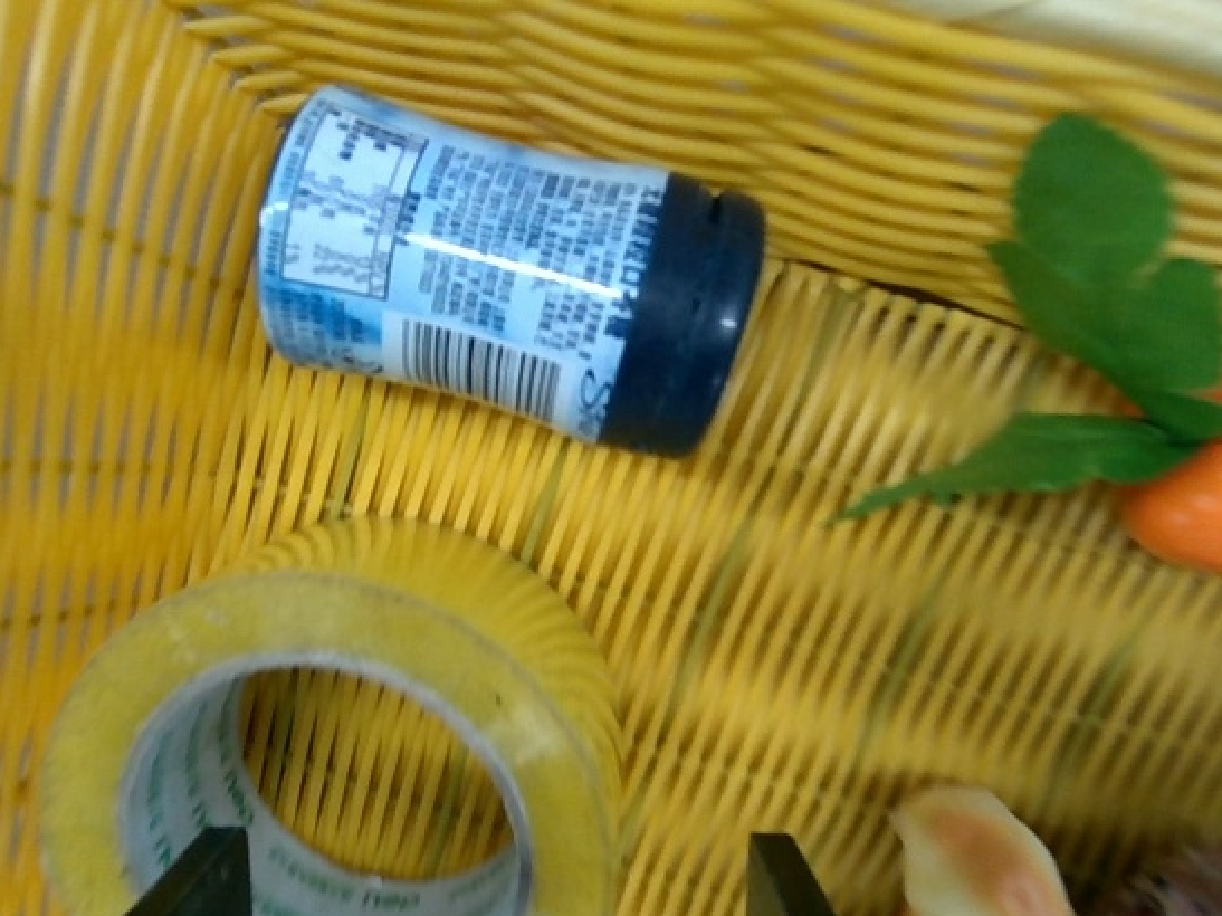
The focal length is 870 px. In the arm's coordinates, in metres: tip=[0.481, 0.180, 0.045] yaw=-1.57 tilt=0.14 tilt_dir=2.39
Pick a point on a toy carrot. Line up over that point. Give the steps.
Toy carrot: pixel (1207, 492)
Where the gripper would land: (507, 854)
Gap right in the picture ≈ 0.123 m
Gap up in the picture ≈ 0.069 m
Picture right, in the arm's axes = (cos(yaw), sin(yaw)) = (cos(-1.57), sin(-1.57)) = (0.001, -1.000)
Picture up, in the arm's axes = (-sin(yaw), cos(yaw)) = (1.000, 0.001)
Move = gap right × picture right + gap up × picture up = 0.123 × (0.001, -1.000) + 0.069 × (1.000, 0.001) = (0.069, -0.123) m
New position = tip + move = (0.481, 0.180) + (0.069, -0.123) = (0.550, 0.057) m
Distance to move = √(0.069² + (-0.123)²) = 0.141 m
Lined up before the move (within 0.02 m)? 0.141 ≥ 0.02, so no
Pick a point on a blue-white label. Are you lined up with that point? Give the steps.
Blue-white label: pixel (512, 271)
Where the gripper would land: (507, 854)
Gap right in the picture ≈ 0.004 m
Gap up in the picture ≈ 0.106 m
Picture right, in the arm's axes = (cos(yaw), sin(yaw)) = (cos(-1.57), sin(-1.57)) = (0.001, -1.000)
Picture up, in the arm's axes = (-sin(yaw), cos(yaw)) = (1.000, 0.001)
Move = gap right × picture right + gap up × picture up = 0.004 × (0.001, -1.000) + 0.106 × (1.000, 0.001) = (0.106, -0.004) m
New position = tip + move = (0.481, 0.180) + (0.106, -0.004) = (0.587, 0.176) m
Distance to move = √(0.106² + (-0.004)²) = 0.106 m
Lined up (within 0.02 m)? 0.106 ≥ 0.02, so no
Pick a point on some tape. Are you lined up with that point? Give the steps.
Tape: pixel (573, 747)
Where the gripper would land: (507, 854)
Gap right in the picture ≈ 0.013 m
Gap up in the picture ≈ 0.024 m
Picture right, in the arm's axes = (cos(yaw), sin(yaw)) = (cos(-1.57), sin(-1.57)) = (0.001, -1.000)
Picture up, in the arm's axes = (-sin(yaw), cos(yaw)) = (1.000, 0.001)
Move = gap right × picture right + gap up × picture up = 0.013 × (0.001, -1.000) + 0.024 × (1.000, 0.001) = (0.024, -0.013) m
New position = tip + move = (0.481, 0.180) + (0.024, -0.013) = (0.505, 0.167) m
Distance to move = √(0.024² + (-0.013)²) = 0.027 m
Lined up (within 0.02 m)? 0.027 ≥ 0.02, so no
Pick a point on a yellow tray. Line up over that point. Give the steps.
Yellow tray: pixel (850, 425)
Where the gripper would land: (507, 854)
Gap right in the picture ≈ 0.069 m
Gap up in the picture ≈ 0.077 m
Picture right, in the arm's axes = (cos(yaw), sin(yaw)) = (cos(-1.57), sin(-1.57)) = (0.001, -1.000)
Picture up, in the arm's axes = (-sin(yaw), cos(yaw)) = (1.000, 0.001)
Move = gap right × picture right + gap up × picture up = 0.069 × (0.001, -1.000) + 0.077 × (1.000, 0.001) = (0.077, -0.069) m
New position = tip + move = (0.481, 0.180) + (0.077, -0.069) = (0.558, 0.111) m
Distance to move = √(0.077² + (-0.069)²) = 0.103 m
Lined up before the move (within 0.02 m)? 0.103 ≥ 0.02, so no
